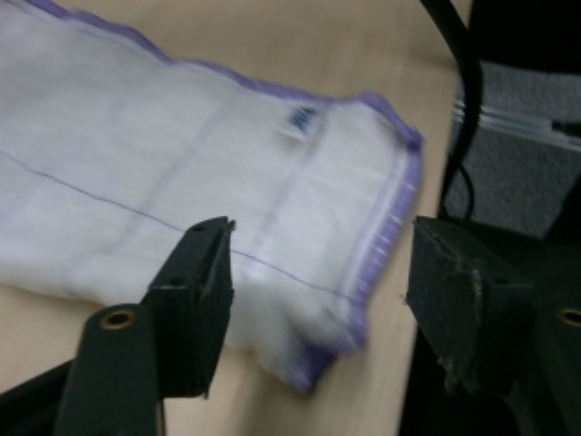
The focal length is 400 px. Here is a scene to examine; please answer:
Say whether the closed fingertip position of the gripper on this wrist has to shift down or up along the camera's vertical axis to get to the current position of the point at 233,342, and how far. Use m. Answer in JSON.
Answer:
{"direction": "down", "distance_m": 0.033}

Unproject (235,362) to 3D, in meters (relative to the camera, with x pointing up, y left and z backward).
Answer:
(-0.046, 0.018, -0.125)

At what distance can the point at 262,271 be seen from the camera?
0.468 ft

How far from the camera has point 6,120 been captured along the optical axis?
17.8 centimetres

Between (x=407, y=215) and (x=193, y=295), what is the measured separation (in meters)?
0.11

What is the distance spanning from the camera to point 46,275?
0.454 feet

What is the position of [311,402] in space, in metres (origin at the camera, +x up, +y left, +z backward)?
(-0.056, -0.006, -0.120)

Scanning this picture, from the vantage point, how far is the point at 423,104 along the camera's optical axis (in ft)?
0.64

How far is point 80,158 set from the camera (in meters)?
0.17

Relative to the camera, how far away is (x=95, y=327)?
0.06 m

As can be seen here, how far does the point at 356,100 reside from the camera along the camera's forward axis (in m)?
0.19

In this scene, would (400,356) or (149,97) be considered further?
(149,97)

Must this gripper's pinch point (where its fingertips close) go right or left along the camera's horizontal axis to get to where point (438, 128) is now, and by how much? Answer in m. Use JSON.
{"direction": "right", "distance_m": 0.060}

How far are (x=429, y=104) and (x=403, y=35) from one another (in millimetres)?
58

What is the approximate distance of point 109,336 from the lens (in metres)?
0.06

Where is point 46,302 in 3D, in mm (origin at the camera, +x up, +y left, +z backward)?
(-29, 83, -133)

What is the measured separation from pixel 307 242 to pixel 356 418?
6.2 centimetres

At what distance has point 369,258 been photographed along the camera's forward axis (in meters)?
0.15

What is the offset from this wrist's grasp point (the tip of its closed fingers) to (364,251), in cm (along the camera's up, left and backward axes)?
(-0.5, -1.8, -3.5)

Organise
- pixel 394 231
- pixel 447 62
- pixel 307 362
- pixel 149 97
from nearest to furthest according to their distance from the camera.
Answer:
pixel 307 362
pixel 394 231
pixel 149 97
pixel 447 62

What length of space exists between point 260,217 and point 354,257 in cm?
4.0

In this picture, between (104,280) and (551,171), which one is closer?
(104,280)

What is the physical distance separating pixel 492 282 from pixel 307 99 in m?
0.15

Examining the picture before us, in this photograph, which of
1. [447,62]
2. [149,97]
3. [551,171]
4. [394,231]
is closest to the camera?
[394,231]

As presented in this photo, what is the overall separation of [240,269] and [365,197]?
5.9cm

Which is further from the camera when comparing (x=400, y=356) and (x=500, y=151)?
(x=500, y=151)

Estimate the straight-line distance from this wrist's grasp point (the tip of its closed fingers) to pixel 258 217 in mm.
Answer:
48
